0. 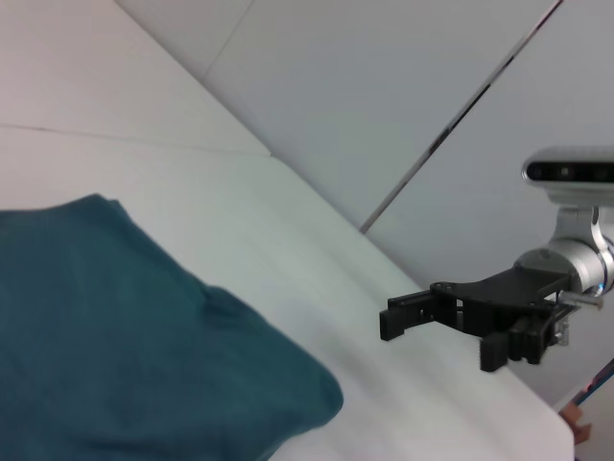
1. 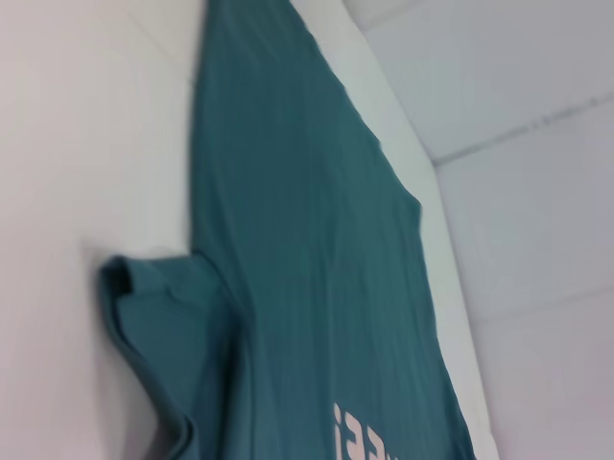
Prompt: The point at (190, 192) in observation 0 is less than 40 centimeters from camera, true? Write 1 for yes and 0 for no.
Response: 0

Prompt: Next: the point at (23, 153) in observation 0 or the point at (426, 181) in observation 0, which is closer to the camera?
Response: The point at (23, 153) in observation 0.

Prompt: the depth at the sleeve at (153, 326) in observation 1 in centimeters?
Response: 27.4 centimeters.

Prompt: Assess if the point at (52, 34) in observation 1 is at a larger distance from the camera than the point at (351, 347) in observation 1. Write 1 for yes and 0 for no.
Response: 0

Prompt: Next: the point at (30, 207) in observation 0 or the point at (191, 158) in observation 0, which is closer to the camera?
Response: The point at (30, 207) in observation 0.

